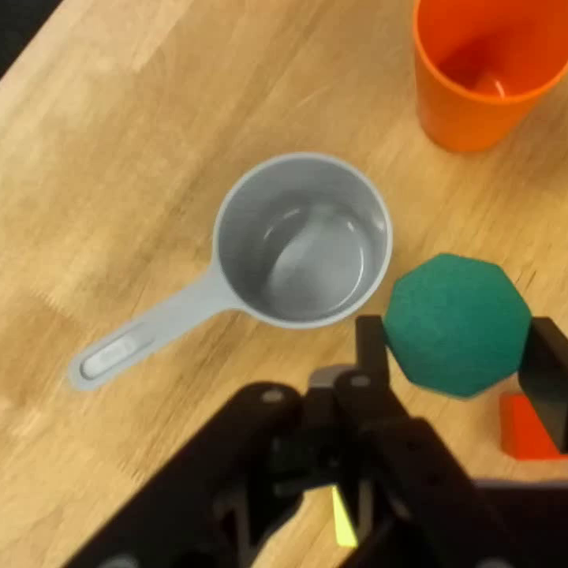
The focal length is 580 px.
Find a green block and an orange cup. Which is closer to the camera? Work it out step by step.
Green block: pixel (459, 314), depth ~ 16.0 cm
Orange cup: pixel (494, 44), depth ~ 32.9 cm
Comparison: 16.0 < 32.9
Closer: green block
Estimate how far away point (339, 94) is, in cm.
35.3
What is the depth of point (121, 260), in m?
0.340
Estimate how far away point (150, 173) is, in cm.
34.8
